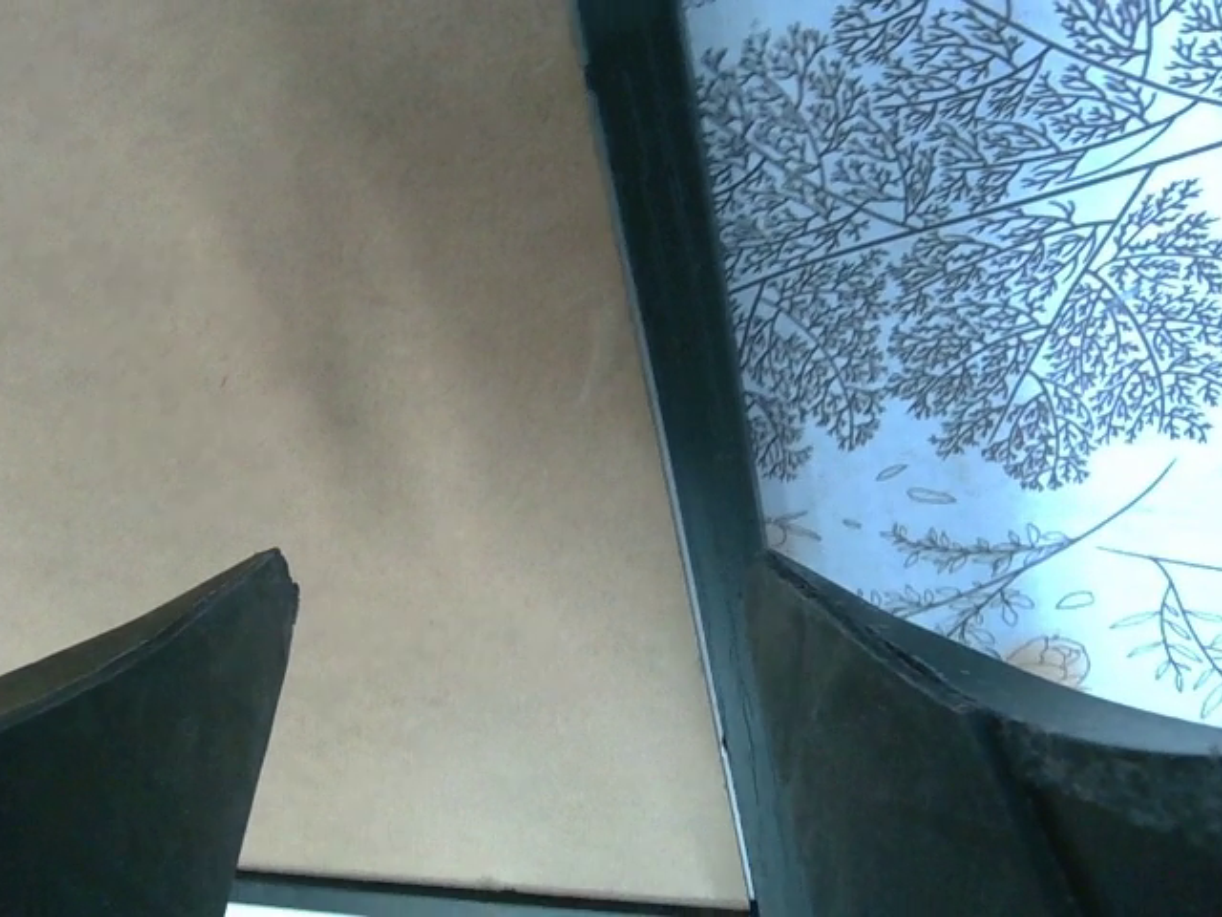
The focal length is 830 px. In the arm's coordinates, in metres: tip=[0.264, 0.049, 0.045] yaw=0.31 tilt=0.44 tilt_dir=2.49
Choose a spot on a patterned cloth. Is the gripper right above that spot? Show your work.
Patterned cloth: pixel (1014, 176)
Where the gripper would land: (558, 477)
Gap right in the picture: about 0.075 m
Gap up in the picture: about 0.064 m
Picture right, in the arm's axes = (cos(yaw), sin(yaw)) = (cos(0.31), sin(0.31)) = (0.952, 0.305)
Picture up, in the arm's axes = (-sin(yaw), cos(yaw)) = (-0.305, 0.952)
Move = gap right * picture right + gap up * picture up = 0.075 * (0.952, 0.305) + 0.064 * (-0.305, 0.952) = (0.052, 0.084) m
Target = tip + move = (0.264, 0.049) + (0.052, 0.084) = (0.316, 0.133) m
Length of the move = sqrt(0.052^2 + 0.084^2) = 0.099 m
Lined up (within 0.02 m)? 0.099 >= 0.02, so no
